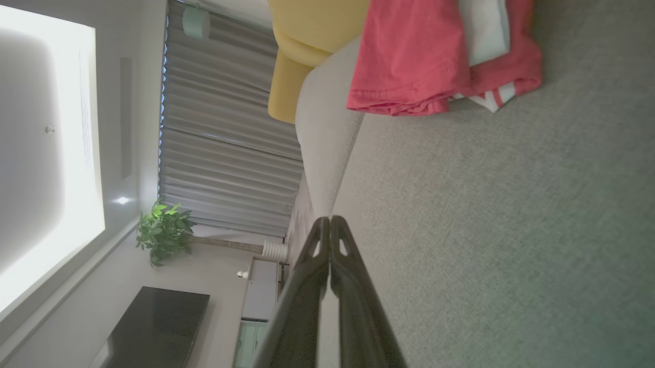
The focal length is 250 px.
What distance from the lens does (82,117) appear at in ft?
8.204

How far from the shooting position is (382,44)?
0.695 feet

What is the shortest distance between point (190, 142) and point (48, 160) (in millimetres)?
1564

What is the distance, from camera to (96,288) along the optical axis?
256.4cm

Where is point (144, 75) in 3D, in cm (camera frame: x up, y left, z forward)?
(164.8, 235.6, 313.7)

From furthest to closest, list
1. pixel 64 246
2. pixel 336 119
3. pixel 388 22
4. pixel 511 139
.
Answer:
pixel 64 246
pixel 336 119
pixel 388 22
pixel 511 139

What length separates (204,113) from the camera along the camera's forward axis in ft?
11.335

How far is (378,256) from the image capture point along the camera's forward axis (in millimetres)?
241

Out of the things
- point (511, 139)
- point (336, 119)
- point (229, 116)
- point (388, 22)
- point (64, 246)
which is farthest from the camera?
point (229, 116)

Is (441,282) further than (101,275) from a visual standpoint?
No

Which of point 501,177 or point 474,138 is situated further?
point 474,138

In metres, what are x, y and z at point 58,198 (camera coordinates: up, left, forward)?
(0.063, 2.749, 2.440)

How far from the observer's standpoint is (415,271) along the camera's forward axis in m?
0.190

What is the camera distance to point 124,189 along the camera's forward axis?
11.414 feet

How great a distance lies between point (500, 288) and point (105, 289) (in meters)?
3.571

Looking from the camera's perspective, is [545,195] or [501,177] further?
[501,177]

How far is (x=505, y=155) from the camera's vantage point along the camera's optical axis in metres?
0.140

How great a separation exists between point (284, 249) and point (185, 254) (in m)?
1.325

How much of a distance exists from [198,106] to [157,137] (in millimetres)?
749

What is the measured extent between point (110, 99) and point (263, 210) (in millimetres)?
2407

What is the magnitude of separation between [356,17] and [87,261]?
377.1 cm

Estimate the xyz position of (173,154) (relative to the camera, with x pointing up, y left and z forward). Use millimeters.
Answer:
(726, 2259, 3639)

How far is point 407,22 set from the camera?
0.176 meters
